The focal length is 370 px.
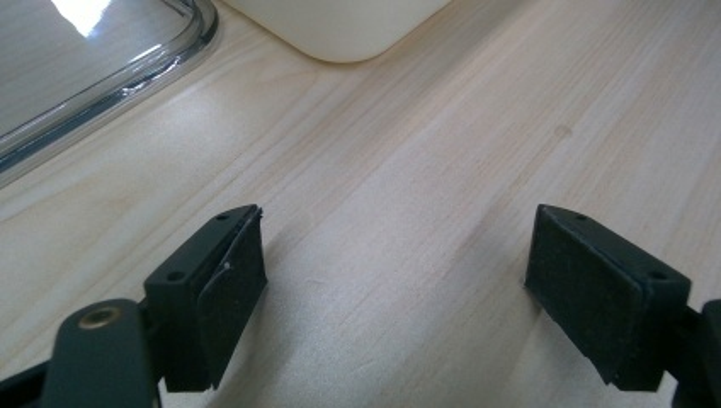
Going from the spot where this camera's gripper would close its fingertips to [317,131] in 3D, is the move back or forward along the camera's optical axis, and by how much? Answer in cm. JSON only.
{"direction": "forward", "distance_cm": 1.8}

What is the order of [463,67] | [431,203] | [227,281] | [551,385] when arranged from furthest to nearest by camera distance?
[463,67]
[431,203]
[551,385]
[227,281]

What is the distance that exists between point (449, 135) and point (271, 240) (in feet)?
0.234

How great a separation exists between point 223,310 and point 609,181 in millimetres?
124

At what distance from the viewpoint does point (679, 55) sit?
15.3 cm

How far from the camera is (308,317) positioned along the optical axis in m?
0.100

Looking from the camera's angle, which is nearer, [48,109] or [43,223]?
[43,223]

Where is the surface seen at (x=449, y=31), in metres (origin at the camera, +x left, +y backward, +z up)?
(-0.038, -0.159, 0.075)

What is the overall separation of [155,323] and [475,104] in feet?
0.406

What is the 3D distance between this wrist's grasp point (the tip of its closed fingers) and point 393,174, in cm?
2.0

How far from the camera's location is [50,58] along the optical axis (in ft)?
0.476

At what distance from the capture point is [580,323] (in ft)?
0.237

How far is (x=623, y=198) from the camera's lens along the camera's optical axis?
0.119m

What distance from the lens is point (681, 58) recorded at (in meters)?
0.152

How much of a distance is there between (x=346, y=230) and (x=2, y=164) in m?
0.115

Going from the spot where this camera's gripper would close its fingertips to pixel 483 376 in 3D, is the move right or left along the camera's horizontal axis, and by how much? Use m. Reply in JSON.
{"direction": "right", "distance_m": 0.022}

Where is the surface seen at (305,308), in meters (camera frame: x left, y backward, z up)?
(0.015, -0.102, -0.029)

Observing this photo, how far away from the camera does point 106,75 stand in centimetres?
14.2

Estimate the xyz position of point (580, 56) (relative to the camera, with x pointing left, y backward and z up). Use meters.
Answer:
(-0.091, -0.152, 0.061)

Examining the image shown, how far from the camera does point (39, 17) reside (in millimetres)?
156

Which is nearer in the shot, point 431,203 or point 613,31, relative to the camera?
point 431,203

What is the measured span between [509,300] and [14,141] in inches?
6.62

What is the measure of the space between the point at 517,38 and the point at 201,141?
136 millimetres

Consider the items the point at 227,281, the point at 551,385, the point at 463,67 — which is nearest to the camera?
the point at 227,281

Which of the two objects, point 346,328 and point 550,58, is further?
point 550,58

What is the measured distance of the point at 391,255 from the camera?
0.109 m

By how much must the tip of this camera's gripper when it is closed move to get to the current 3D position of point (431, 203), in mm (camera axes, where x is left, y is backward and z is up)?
(-13, -4, 8)
